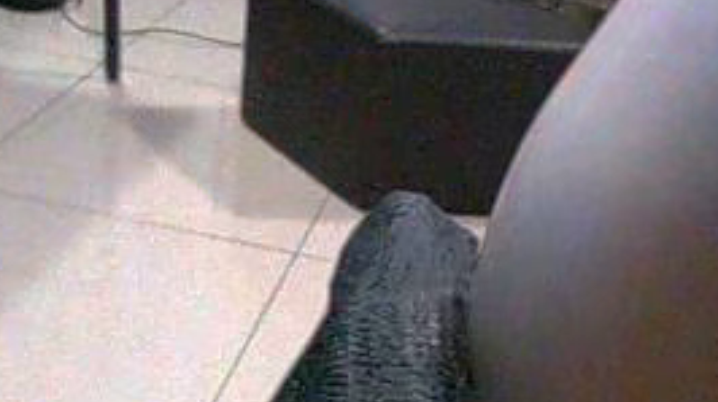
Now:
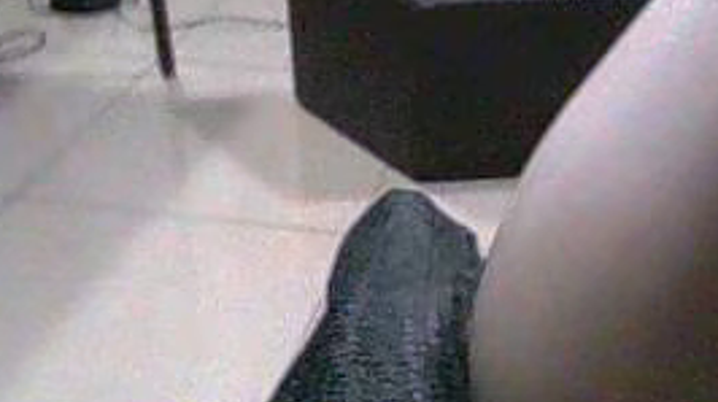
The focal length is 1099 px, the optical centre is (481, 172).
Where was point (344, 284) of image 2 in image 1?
on the gripper
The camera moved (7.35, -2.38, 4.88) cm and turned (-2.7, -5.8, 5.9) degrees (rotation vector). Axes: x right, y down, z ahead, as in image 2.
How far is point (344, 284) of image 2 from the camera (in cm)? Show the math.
Match in image 1: it moves with the camera, so can't triangulate
Estimated depth ≈ 8.0 cm
